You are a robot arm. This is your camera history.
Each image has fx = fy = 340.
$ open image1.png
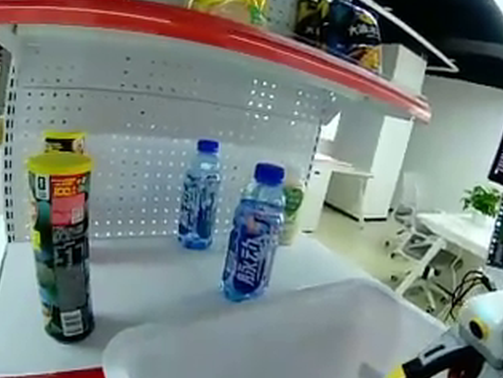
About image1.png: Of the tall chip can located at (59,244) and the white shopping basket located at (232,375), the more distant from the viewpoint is the white shopping basket.
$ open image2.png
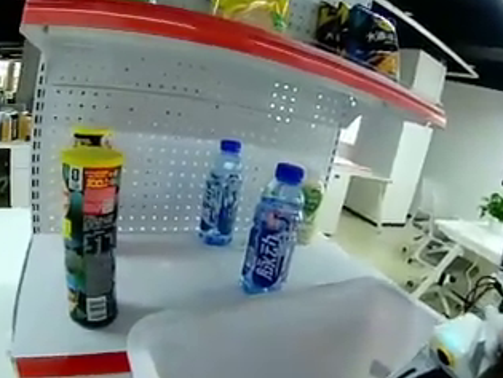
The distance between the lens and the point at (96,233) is 0.327 meters.
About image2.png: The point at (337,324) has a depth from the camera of 0.463 meters.
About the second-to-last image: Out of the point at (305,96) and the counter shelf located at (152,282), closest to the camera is the counter shelf located at (152,282).
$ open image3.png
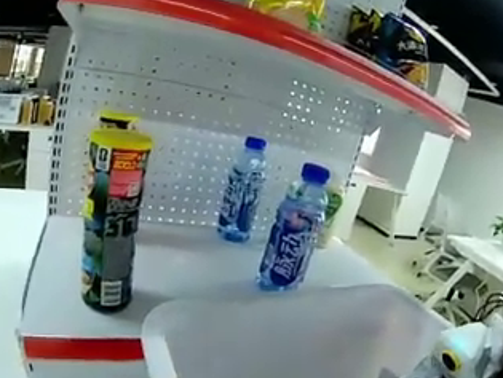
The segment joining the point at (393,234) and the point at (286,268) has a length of 4.287 meters.
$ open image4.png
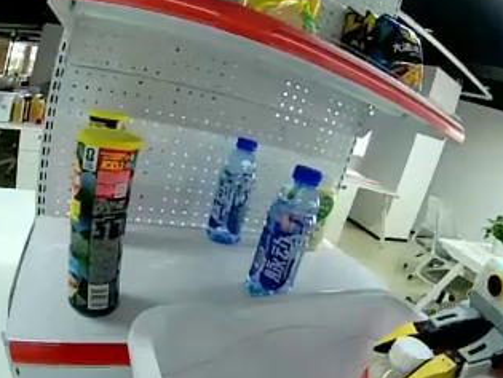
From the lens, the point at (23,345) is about 0.265 meters away.
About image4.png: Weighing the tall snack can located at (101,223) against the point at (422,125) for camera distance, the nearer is the tall snack can located at (101,223).
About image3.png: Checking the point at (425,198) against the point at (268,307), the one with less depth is the point at (268,307).
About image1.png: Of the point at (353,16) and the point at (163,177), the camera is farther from the point at (163,177).
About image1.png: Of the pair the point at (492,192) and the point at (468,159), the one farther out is the point at (468,159).
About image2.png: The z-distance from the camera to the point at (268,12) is 0.452 meters.
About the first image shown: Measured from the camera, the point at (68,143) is 0.450 meters away.
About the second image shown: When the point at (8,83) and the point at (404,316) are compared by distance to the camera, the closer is the point at (404,316).
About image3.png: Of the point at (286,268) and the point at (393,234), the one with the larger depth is the point at (393,234).
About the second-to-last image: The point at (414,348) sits 0.432 meters from the camera.
